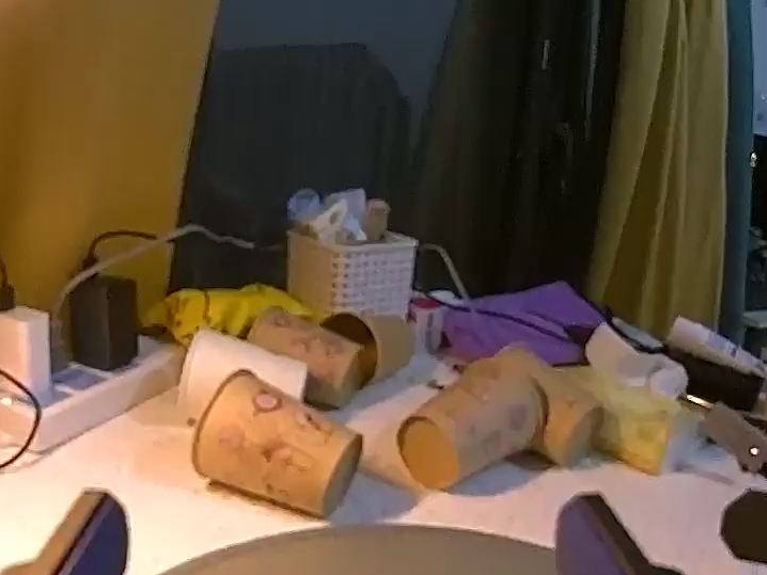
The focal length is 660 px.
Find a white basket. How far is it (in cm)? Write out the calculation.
Position in the image: (326, 275)
Edge pixels: (287, 273), (412, 275)
Apparent size = √((412 - 287)² + (275 - 273)²) = 125 px
Actual size ≈ 12.3 cm
Distance from the camera = focal length · actual size / apparent size = 660 · 12.3 / 125 = 64.9 cm
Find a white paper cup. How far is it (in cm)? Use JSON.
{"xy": [213, 357], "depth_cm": 45.5}
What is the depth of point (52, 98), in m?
0.421
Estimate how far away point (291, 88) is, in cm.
98.0
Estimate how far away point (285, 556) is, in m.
0.333
